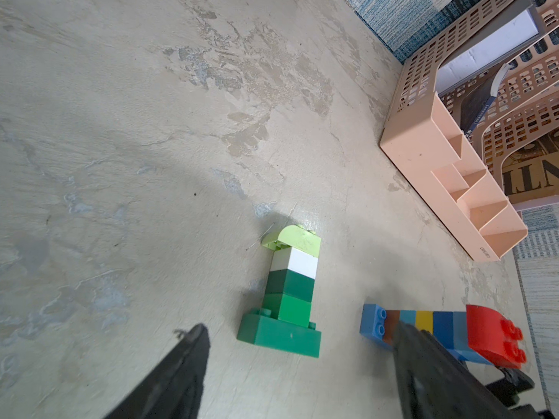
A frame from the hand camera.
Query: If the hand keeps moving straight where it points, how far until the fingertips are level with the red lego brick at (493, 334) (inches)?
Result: Approximately 2.8 in.
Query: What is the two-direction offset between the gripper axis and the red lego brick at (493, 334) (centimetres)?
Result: Shift 14.8 cm right and 9.9 cm down.
